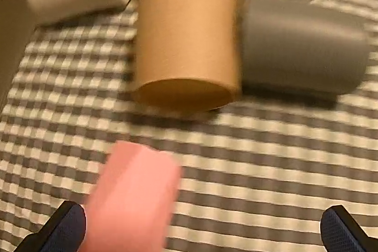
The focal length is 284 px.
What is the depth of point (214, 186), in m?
0.212
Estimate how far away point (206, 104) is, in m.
0.213
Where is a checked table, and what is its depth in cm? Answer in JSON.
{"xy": [274, 182], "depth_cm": 20.9}
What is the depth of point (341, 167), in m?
0.209
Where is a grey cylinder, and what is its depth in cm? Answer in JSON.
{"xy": [301, 49], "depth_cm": 17.9}
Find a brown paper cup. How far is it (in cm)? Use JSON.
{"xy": [191, 44], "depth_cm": 17.0}
